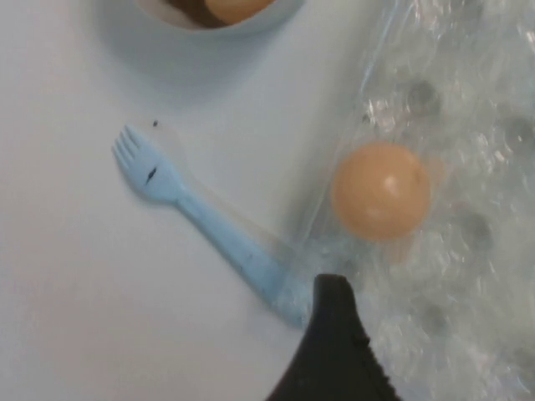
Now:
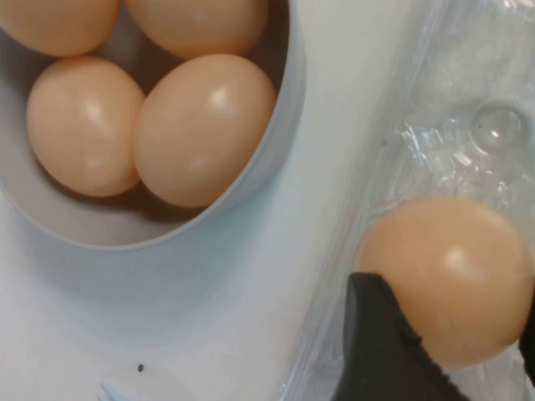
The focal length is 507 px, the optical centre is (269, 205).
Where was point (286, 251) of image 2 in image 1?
[272, 75]
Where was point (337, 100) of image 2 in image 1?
out of view
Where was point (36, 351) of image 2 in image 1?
[82, 92]
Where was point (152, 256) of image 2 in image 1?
[183, 51]
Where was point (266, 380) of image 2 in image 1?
[234, 151]
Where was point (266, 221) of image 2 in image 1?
[266, 51]
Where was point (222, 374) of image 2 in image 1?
[208, 141]
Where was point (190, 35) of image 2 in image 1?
out of view
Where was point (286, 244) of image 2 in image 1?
[274, 70]
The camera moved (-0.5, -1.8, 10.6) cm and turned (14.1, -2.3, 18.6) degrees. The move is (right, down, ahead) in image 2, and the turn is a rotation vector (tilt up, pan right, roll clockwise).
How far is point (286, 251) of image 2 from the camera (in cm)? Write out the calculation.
Same point in image 1: (272, 75)
Lens distortion: small
With the camera's turn undone = (272, 75) rotated by (-14.1, 2.3, -18.6) degrees = (271, 203)
Shift in y = 203 - 251 = -48 px
Pixels from centre = 203 - 205 = -2 px
Depth = (focal length * move down - pixels from centre * move ahead) / shift = (507 * (-1.8) - (-2) * 10.6) / (-48) = (-912.6 - (-21.2)) / (-48) = -891.4 / (-48) = 18.6 cm
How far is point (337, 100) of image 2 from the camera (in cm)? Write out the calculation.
Same point in image 1: out of view, so can't triangulate
Depth by eye ~ 18.3 cm
